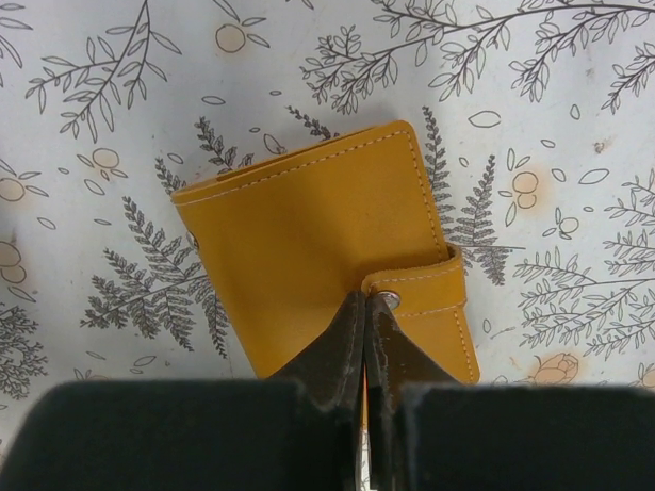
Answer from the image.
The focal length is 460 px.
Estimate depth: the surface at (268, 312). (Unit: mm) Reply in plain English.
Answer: In camera coordinates, the surface at (268, 312) has a depth of 158 millimeters.
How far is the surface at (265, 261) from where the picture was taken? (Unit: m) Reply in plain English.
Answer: The surface at (265, 261) has a depth from the camera of 0.151 meters.
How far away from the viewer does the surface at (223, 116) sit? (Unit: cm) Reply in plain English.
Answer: The surface at (223, 116) appears at a camera distance of 14.9 centimeters.
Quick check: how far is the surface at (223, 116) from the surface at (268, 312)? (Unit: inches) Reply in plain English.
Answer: The Euclidean distance from the surface at (223, 116) to the surface at (268, 312) measures 2.6 inches.
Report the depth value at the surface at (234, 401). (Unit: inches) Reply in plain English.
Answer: The z-distance from the camera to the surface at (234, 401) is 1.3 inches.
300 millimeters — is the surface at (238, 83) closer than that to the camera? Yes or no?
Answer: yes
